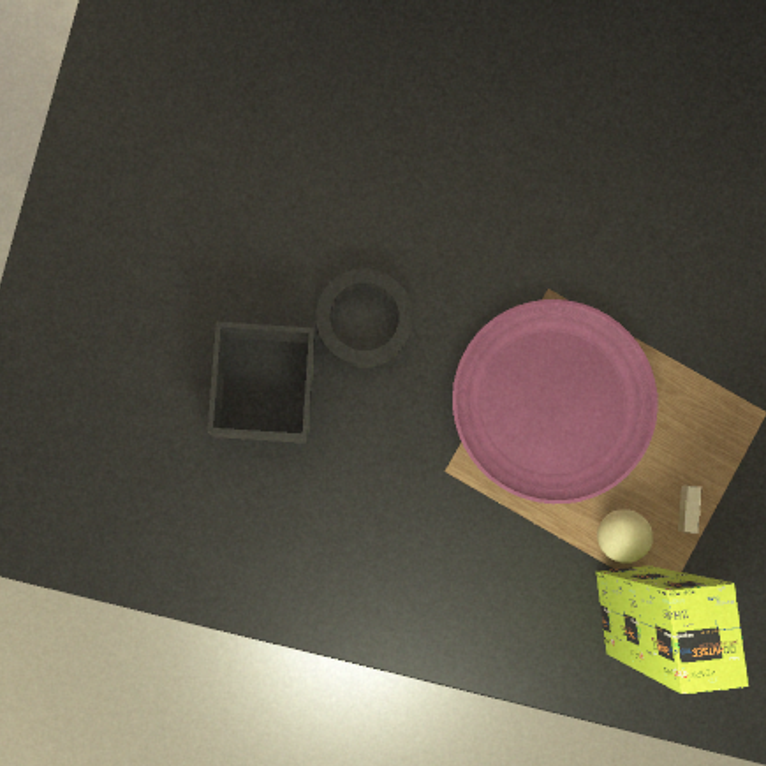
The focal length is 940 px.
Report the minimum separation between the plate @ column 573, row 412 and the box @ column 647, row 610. 79 millimetres
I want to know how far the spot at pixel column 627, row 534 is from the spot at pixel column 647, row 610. 118 millimetres
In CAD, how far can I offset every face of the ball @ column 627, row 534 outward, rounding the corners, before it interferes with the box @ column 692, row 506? 40 millimetres
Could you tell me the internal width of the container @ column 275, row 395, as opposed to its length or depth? 92 millimetres
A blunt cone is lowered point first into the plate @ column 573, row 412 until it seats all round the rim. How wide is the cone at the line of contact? 217 millimetres
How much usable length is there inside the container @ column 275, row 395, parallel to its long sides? 106 millimetres
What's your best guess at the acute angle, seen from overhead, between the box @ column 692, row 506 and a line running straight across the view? 84°
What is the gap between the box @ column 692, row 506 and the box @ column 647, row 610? 49 millimetres
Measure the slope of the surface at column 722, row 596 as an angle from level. 0°
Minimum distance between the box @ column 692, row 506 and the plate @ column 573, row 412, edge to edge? 57 millimetres
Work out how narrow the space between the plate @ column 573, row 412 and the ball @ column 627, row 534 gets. 22 millimetres
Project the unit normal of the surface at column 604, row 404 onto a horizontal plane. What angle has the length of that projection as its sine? 0°
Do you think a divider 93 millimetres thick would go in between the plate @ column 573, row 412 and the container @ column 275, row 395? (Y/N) Y
